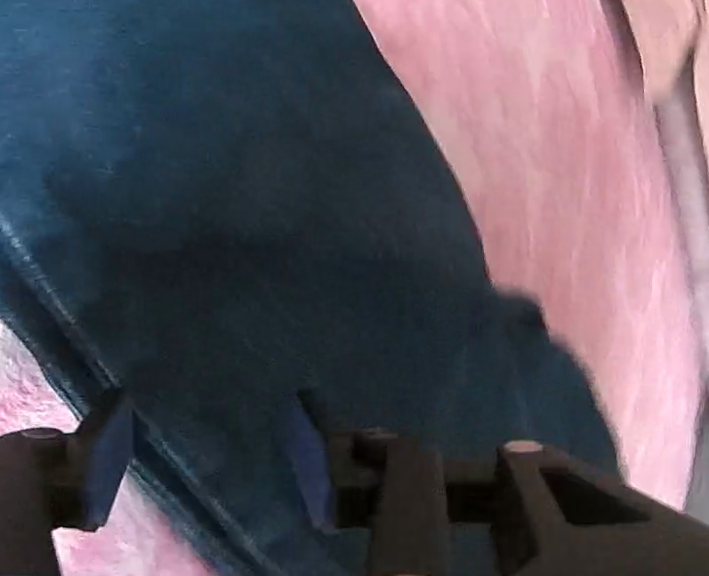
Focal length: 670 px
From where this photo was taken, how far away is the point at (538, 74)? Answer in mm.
461 millimetres.
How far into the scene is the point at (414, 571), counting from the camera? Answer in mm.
69 millimetres.
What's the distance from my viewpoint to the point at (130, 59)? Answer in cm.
16.8 centimetres.
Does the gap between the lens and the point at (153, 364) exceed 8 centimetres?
Yep.
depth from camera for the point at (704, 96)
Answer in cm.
67.9 centimetres.
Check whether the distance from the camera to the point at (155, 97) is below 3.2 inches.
Nope.
